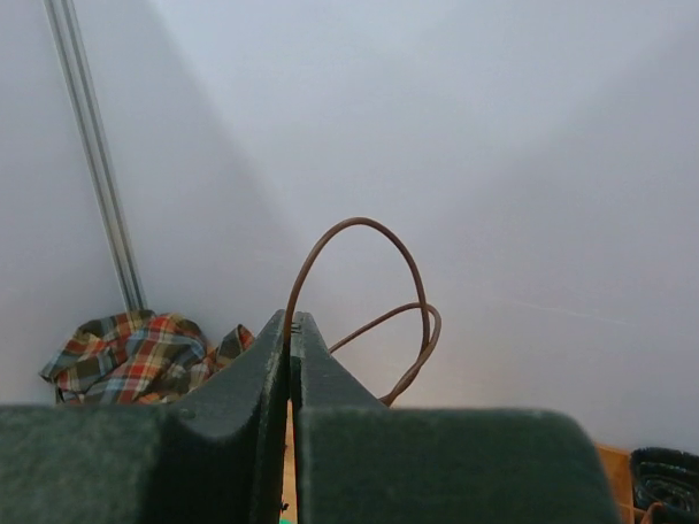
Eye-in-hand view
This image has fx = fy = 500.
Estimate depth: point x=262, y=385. 88 millimeters
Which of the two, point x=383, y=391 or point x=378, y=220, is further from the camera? point x=383, y=391
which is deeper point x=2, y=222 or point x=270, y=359 point x=2, y=222
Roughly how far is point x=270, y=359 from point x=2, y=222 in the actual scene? 842 millimeters
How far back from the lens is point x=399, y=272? 707 millimeters
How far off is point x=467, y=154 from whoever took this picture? 597 millimeters
